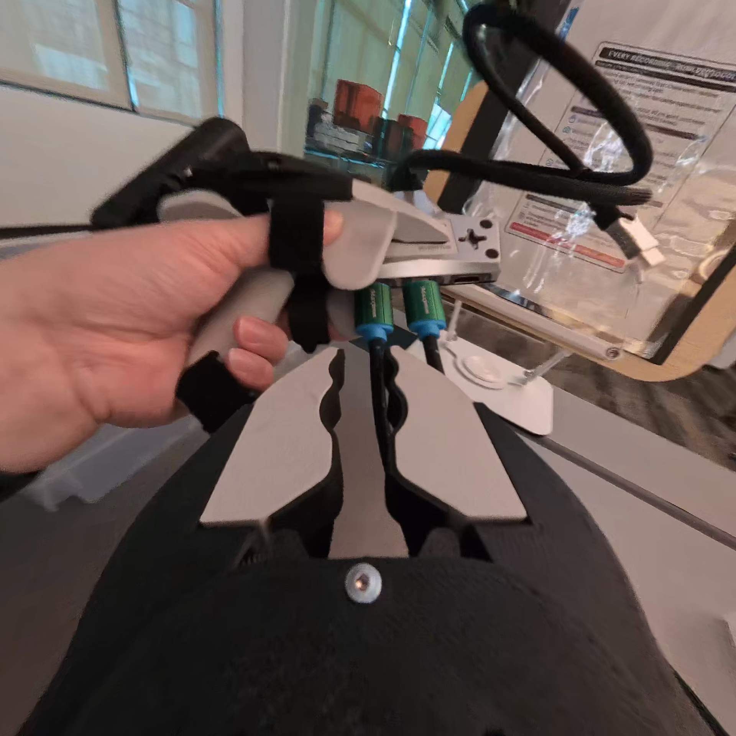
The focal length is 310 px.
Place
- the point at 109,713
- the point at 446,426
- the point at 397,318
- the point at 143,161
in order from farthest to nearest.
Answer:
the point at 143,161 > the point at 397,318 > the point at 446,426 > the point at 109,713

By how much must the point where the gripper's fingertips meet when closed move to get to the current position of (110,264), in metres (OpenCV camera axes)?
(-0.082, -0.026, -0.044)

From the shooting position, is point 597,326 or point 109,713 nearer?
point 109,713

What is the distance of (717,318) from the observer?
290mm

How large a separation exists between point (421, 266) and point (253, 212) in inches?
3.44

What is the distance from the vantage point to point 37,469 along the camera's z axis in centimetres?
10.5

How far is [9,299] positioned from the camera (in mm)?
90

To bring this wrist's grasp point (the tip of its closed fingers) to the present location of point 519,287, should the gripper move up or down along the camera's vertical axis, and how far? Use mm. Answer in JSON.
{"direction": "up", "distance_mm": 82}

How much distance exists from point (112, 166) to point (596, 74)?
3061mm

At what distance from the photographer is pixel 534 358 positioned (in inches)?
91.51

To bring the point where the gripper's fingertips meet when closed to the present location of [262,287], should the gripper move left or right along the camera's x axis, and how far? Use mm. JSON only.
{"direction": "left", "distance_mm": 50}

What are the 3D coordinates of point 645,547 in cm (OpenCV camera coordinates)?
(27.2, 17.6, 30.3)

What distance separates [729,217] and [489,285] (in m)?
0.205

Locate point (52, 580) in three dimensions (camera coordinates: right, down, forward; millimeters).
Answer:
(-182, 123, 178)

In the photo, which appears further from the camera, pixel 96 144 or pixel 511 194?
pixel 96 144

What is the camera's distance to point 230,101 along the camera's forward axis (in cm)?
263.1

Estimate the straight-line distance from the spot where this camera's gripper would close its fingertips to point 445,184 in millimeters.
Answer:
318

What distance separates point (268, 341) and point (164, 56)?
3307mm

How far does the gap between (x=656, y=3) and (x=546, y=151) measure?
0.130 metres

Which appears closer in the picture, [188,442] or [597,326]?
[188,442]

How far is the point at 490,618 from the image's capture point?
0.046 metres

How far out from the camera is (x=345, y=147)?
3.041m

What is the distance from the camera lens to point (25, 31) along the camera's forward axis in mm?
1650

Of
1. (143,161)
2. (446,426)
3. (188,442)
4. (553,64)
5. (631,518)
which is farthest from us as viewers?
(143,161)

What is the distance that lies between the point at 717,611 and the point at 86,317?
1.592ft

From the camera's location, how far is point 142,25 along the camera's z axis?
6.636ft

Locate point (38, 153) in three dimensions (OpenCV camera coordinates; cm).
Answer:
(-196.0, -127.5, 183.9)
